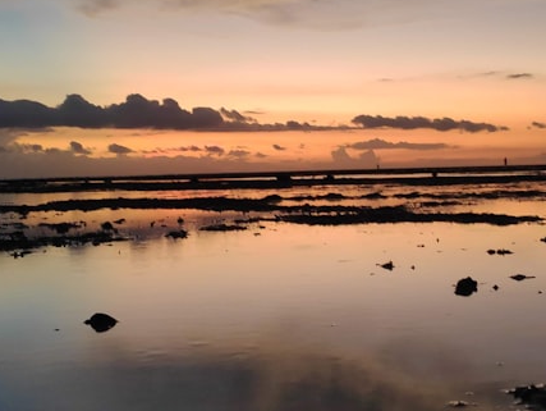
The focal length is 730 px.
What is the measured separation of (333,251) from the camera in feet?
129

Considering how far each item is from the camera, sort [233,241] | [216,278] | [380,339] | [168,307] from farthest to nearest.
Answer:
[233,241], [216,278], [168,307], [380,339]

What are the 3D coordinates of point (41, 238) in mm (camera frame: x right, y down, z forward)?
(-15074, 2188, 48607)

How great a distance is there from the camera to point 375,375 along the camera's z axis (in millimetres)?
16589

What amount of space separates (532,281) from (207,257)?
1694 centimetres

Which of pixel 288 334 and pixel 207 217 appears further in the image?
pixel 207 217

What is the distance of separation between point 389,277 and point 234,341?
37.8 ft

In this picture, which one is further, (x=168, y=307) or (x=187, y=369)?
(x=168, y=307)

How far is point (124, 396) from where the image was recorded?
15.9 m

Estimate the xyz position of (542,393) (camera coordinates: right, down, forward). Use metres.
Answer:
(5.43, 3.78, 14.51)

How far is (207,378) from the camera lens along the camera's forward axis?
16987 mm

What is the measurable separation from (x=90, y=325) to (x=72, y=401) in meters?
7.31

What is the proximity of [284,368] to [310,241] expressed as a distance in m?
26.9

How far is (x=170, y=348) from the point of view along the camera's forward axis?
65.2 ft

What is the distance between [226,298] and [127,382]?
10016 millimetres

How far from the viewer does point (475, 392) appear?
1511cm

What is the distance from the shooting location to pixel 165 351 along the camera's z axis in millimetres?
19627

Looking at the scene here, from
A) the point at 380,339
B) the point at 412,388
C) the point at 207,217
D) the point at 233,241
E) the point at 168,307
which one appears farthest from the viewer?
the point at 207,217

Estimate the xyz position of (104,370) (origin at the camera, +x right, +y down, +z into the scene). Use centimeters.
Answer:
(-407, 401, 1806)

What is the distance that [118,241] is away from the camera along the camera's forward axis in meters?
47.4

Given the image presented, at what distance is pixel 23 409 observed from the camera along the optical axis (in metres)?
15.5

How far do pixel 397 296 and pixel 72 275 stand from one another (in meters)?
15.2

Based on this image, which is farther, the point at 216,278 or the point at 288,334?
the point at 216,278
